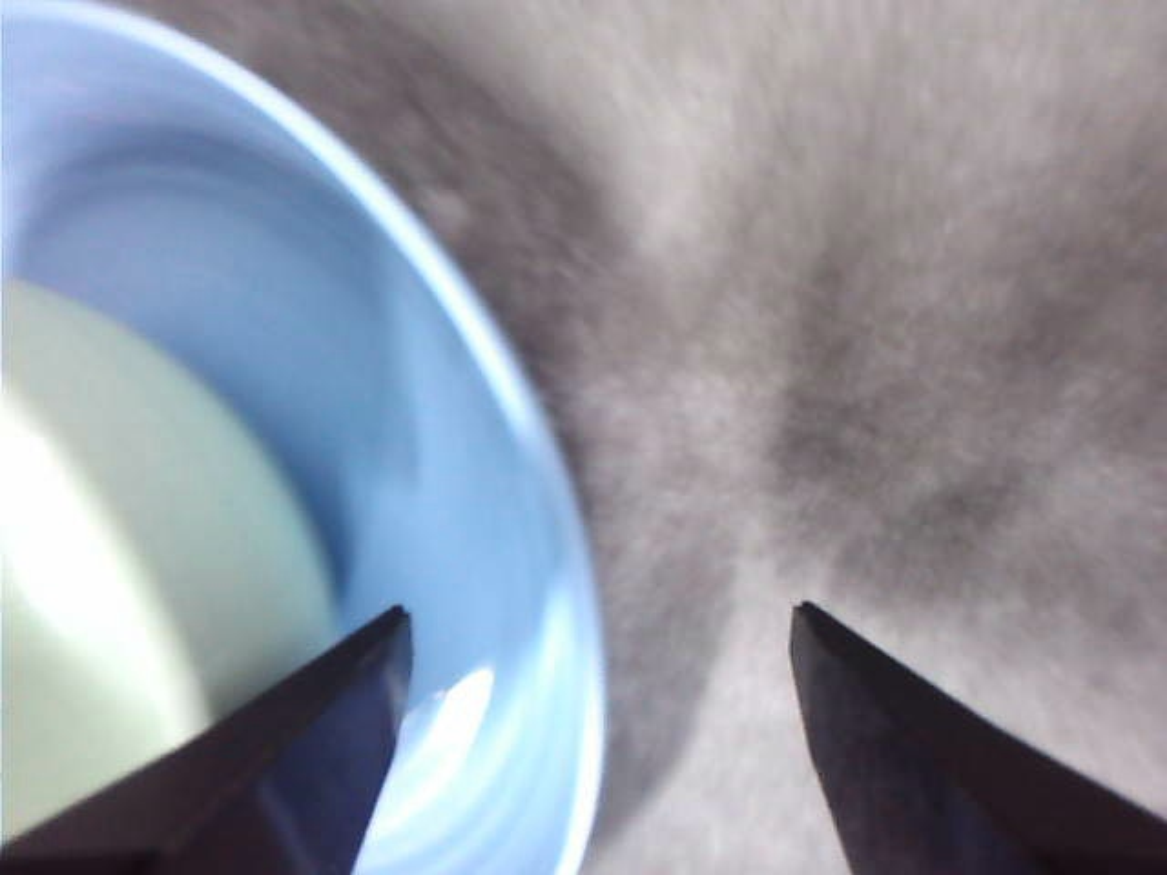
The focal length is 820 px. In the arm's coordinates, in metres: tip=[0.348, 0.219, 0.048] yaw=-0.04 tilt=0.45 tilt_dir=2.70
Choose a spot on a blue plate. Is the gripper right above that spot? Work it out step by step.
Blue plate: pixel (179, 199)
Going straight down, the gripper lands at: (642, 595)
Gap right in the image: about -0.082 m
Gap up in the image: about 0.064 m
Image right, in the arm's axes = (cos(yaw), sin(yaw)) = (cos(-0.04), sin(-0.04)) = (0.999, -0.040)
Image up, in the arm's axes = (-sin(yaw), cos(yaw)) = (0.040, 0.999)
Move = gap right * image right + gap up * image up = -0.082 * (0.999, -0.040) + 0.064 * (0.040, 0.999) = (-0.079, 0.067) m
Target = tip + move = (0.348, 0.219) + (-0.079, 0.067) = (0.269, 0.286) m
Length of the move = sqrt((-0.079)^2 + 0.067^2) = 0.104 m
Lined up (within 0.02 m)? 0.104 >= 0.02, so no
